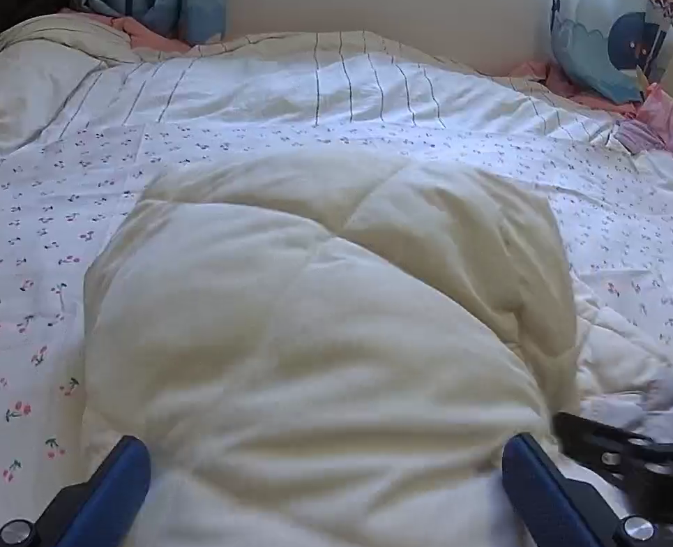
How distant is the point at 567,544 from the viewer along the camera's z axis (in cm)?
7.0

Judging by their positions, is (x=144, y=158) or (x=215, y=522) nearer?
(x=215, y=522)

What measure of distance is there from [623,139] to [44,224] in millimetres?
1027

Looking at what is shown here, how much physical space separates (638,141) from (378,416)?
3.246ft

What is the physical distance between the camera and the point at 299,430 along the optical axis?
0.367 ft

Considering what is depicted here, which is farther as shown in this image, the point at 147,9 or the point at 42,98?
the point at 147,9

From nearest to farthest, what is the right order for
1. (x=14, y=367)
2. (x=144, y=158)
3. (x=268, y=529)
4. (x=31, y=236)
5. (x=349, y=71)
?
(x=268, y=529)
(x=14, y=367)
(x=31, y=236)
(x=144, y=158)
(x=349, y=71)

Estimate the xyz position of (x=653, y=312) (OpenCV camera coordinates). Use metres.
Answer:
(0.308, 0.028, 0.334)

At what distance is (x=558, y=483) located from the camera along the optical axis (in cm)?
8.3

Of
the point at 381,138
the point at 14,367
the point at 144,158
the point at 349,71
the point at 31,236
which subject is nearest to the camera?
the point at 14,367

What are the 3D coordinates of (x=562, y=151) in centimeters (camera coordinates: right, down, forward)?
(40.2, -22.8, 67.5)

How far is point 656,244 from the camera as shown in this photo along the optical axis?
1.652ft

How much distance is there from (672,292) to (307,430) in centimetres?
46.7

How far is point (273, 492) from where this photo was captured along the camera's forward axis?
10.3cm

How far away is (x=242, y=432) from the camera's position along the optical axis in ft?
0.368

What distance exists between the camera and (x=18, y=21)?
575 mm

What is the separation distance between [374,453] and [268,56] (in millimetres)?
850

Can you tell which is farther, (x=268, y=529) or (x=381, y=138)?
(x=381, y=138)

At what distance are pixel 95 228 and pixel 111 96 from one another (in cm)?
37.9

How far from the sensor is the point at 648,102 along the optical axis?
78.3cm

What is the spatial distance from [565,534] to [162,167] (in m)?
0.492

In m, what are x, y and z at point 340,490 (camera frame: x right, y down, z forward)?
(0.001, 0.057, 0.103)

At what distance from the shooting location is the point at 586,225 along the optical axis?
1.517 ft
